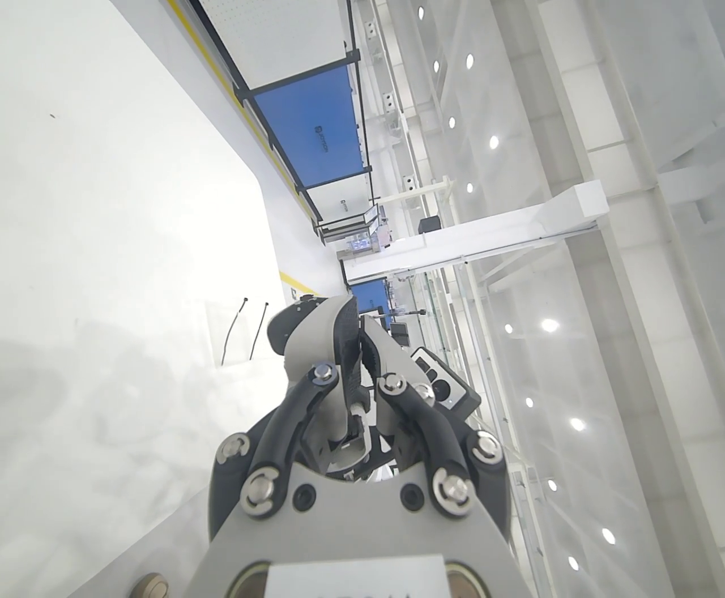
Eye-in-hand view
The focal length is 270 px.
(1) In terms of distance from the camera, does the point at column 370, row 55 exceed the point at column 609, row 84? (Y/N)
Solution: Y.
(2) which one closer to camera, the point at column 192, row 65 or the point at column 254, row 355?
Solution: The point at column 254, row 355.
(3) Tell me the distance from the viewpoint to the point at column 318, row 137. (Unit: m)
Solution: 2.36 meters.
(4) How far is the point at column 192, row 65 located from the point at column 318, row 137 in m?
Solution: 1.19 meters.
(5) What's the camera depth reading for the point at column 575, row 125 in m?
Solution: 2.71 meters.
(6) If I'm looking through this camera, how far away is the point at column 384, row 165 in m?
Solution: 5.30 meters.
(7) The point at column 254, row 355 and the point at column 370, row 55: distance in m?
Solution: 7.15 meters.
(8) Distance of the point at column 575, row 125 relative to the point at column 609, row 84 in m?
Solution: 0.47 meters.
